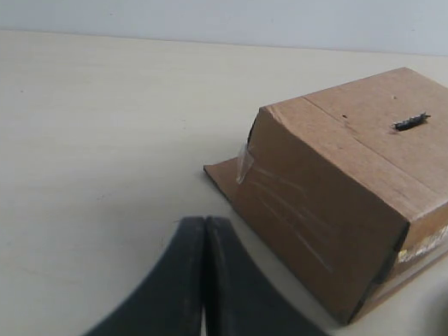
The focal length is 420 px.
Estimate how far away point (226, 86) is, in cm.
55.8
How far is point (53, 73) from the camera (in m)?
0.53
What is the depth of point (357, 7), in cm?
67.6
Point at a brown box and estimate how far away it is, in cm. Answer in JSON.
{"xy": [358, 201], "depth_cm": 25.5}
